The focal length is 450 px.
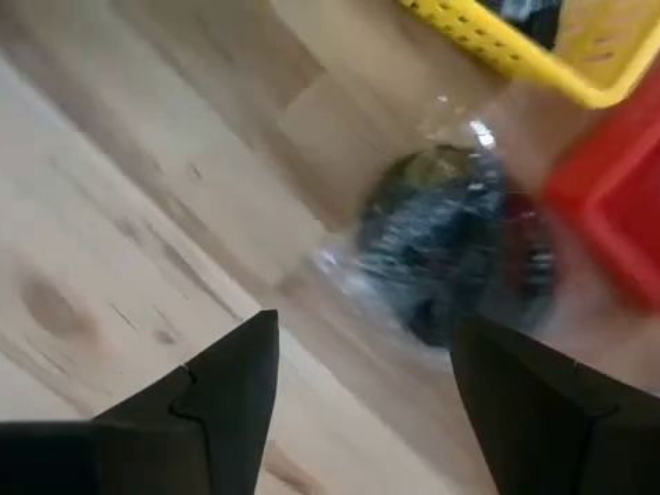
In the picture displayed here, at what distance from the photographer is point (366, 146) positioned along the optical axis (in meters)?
0.180

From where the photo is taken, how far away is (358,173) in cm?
18.2

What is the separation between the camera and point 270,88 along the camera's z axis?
174 millimetres

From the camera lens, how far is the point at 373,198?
0.183 meters

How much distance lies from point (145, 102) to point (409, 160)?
106 mm

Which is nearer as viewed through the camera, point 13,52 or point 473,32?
point 473,32

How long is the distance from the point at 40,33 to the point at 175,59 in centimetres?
5.0

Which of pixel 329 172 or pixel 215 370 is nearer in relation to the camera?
pixel 215 370

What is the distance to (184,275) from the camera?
0.187 metres

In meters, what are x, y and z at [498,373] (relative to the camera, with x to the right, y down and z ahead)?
(0.031, 0.023, 0.081)

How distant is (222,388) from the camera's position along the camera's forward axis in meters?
0.066

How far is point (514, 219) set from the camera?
18.2cm

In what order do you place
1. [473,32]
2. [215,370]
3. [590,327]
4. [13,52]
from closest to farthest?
[215,370] < [473,32] < [13,52] < [590,327]

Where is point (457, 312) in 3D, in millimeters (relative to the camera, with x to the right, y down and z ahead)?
(53, 27, 185)

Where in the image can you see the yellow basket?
(541, 39)

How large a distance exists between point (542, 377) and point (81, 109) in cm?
18.0

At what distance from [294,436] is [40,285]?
5.04 inches

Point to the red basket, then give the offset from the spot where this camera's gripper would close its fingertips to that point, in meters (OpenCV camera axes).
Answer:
[652, 206], offset (0.128, -0.036, 0.081)

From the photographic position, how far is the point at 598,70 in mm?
142
